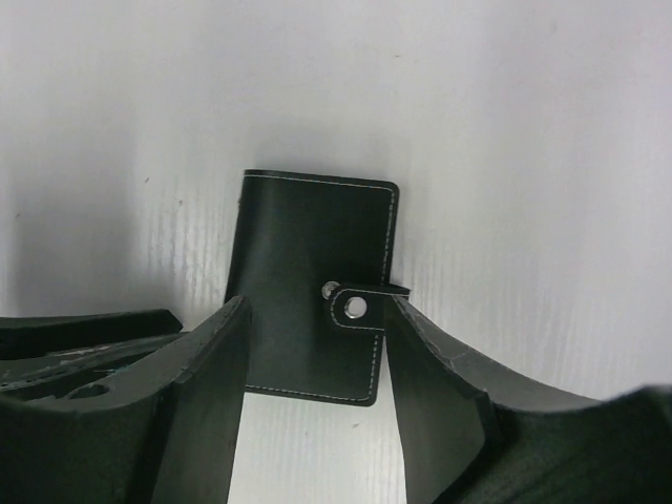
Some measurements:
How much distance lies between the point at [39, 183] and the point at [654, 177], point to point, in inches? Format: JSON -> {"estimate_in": 12.0}
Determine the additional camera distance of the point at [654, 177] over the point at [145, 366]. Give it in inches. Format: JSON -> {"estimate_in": 5.3}
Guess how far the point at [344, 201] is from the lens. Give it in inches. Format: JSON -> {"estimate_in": 8.2}
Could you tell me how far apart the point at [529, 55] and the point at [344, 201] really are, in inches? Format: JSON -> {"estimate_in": 4.5}
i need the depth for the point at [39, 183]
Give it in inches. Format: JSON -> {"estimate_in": 8.9}
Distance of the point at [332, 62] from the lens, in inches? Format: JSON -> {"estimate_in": 8.7}
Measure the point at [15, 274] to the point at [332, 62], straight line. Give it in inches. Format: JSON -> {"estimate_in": 7.6}
